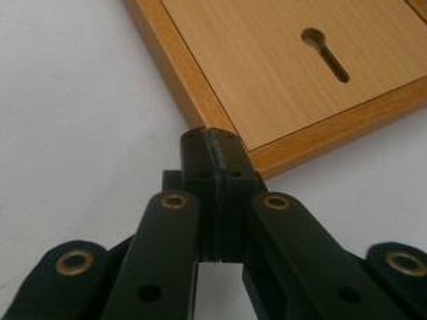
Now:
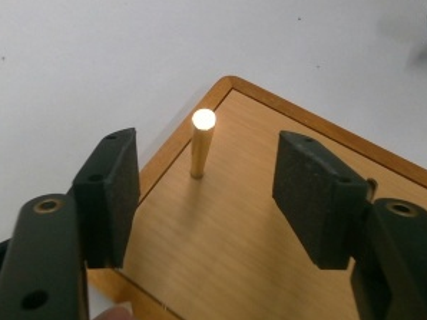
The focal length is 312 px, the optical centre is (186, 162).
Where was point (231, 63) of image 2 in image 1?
out of view
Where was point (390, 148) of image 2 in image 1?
out of view
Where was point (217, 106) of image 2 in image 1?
out of view
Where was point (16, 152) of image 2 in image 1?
out of view
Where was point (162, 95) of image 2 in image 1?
out of view
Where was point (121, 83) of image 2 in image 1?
out of view
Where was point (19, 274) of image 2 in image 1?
on the gripper
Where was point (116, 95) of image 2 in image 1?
out of view
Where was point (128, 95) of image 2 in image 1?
out of view
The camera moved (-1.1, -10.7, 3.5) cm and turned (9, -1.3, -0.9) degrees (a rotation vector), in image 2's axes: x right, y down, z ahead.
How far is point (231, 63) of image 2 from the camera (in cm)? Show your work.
Match in image 1: out of view, so can't triangulate
Depth by eye ≈ 20.0 cm
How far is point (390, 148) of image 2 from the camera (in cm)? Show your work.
Match in image 1: out of view, so can't triangulate
Depth by eye ≈ 17.4 cm
